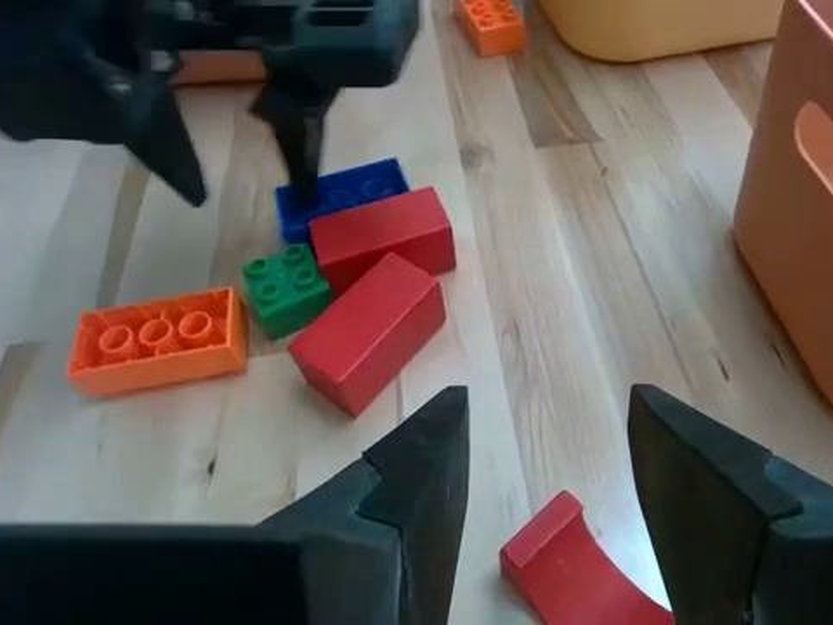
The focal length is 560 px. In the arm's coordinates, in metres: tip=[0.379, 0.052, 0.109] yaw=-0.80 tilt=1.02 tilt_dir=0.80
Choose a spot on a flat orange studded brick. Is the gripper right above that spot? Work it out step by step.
Flat orange studded brick: pixel (158, 339)
Where the gripper would land: (534, 540)
Gap right in the picture ≈ -0.155 m
Gap up in the picture ≈ 0.083 m
Picture right, in the arm's axes = (cos(yaw), sin(yaw)) = (cos(-0.80), sin(-0.80)) = (0.697, -0.717)
Picture up, in the arm's axes = (-sin(yaw), cos(yaw)) = (0.717, 0.697)
Move = gap right × picture right + gap up × picture up = -0.155 × (0.697, -0.717) + 0.083 × (0.717, 0.697) = (-0.049, 0.169) m
Goal = tip + move = (0.379, 0.052) + (-0.049, 0.169) = (0.330, 0.221) m
Length of the move = √((-0.049)² + 0.169²) = 0.176 m
Lined up (within 0.02 m)? 0.176 ≥ 0.02, so no
